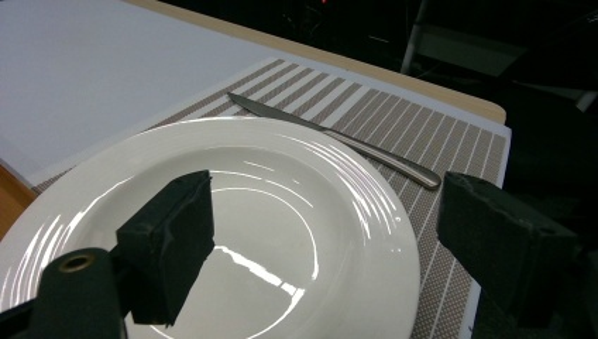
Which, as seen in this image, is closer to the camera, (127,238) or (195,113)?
(127,238)

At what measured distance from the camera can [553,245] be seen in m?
0.061

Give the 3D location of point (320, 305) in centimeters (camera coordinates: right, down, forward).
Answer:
(1.1, 6.6, 14.8)

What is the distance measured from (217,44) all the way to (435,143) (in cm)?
33.5

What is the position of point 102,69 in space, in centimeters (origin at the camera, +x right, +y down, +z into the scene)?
(-23.9, -12.2, 37.1)

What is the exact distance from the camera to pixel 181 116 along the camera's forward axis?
30.3 centimetres

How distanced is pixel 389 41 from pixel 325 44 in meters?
0.428

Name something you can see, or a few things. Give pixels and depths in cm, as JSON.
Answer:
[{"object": "placemat", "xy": [459, 283], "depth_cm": 18.7}, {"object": "plate", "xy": [313, 161], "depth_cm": 21.7}]

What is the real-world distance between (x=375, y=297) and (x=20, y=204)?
235 mm

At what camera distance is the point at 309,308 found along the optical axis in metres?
0.149

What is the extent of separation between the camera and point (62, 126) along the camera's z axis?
0.921ft

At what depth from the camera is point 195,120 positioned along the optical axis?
236mm

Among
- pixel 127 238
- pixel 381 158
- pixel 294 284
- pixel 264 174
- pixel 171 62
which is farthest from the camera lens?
pixel 171 62

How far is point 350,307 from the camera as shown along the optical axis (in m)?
0.139

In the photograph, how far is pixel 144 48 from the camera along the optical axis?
0.427 m

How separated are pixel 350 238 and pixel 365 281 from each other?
0.098ft

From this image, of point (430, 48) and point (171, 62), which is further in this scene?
point (430, 48)

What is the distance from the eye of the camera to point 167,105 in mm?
318
